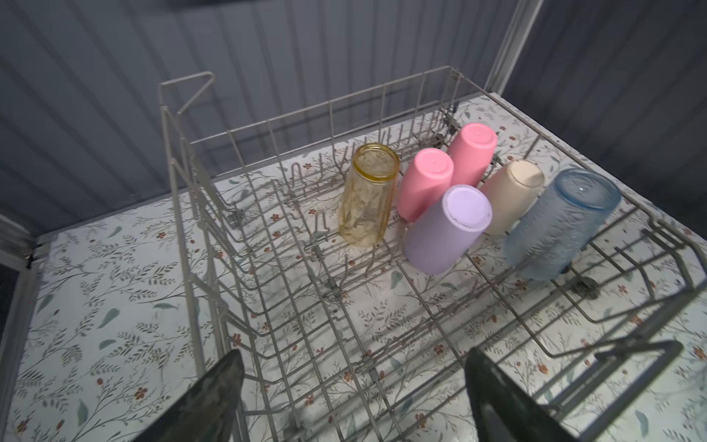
How far into the scene is the lilac cup at x=455, y=220, counting from the camera?
Answer: Approximately 285 millimeters
Is the beige cup at x=512, y=189 nearer to the camera than the blue tumbler, or the other way round?
Answer: The blue tumbler
longest dimension the lilac cup at x=455, y=220
Answer: Approximately 142 millimeters
How far is the lilac cup at x=455, y=220 to the dish rack at x=281, y=281?
Answer: Approximately 292 millimeters
Estimate, in the real 3D scene, the distance from the beige cup at x=512, y=189 to the blue tumbler at x=573, y=207.
Answer: Approximately 75 millimeters
